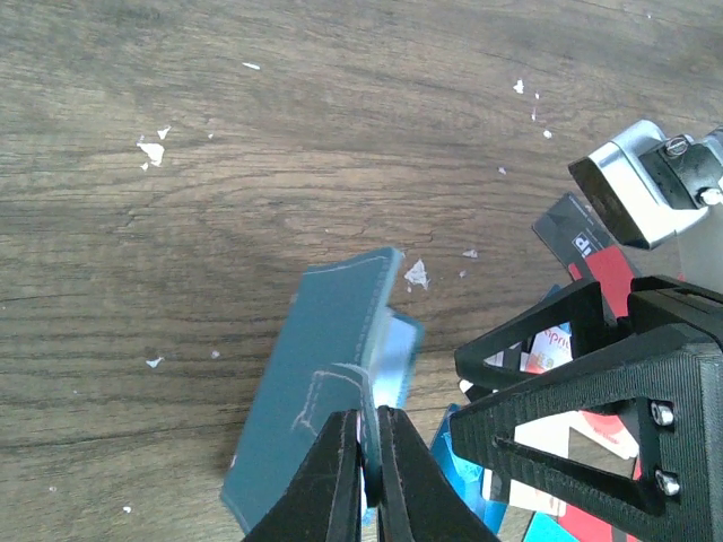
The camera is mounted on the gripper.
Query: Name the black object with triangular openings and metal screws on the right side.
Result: A robot gripper finger
Query: Which is at less depth: point <241, 314> or the point @ <322, 373>?
Result: the point @ <322, 373>
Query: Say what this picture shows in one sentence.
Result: Black gripper fingers are at a flat teal-blue item with pale stitching, above a surface scattered with small white flakes, with more robot hardware and a pile of colorful items on the right.
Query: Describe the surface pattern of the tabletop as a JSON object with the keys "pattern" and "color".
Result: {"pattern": "wood grain", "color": "brown"}
